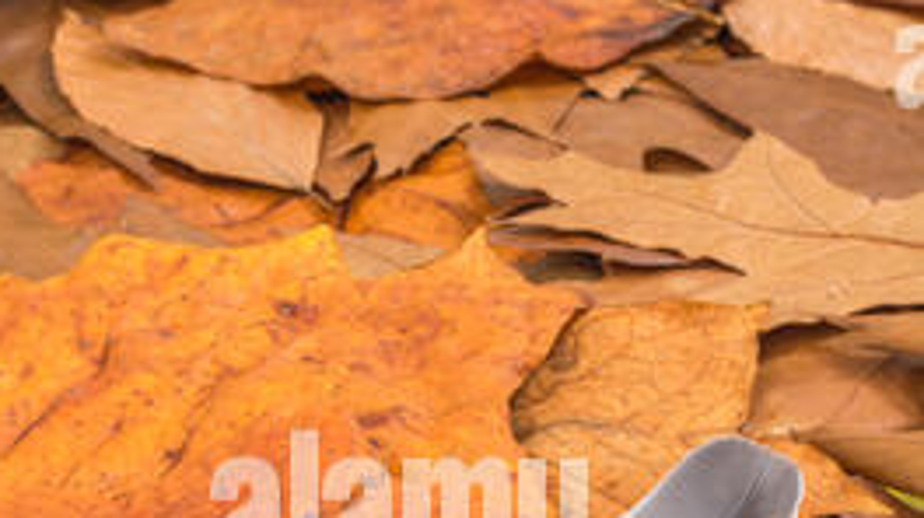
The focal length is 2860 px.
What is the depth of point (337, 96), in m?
0.570
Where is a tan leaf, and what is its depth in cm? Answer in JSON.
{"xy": [187, 113], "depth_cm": 55.4}
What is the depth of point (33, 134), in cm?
56.7
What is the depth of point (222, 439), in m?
0.454
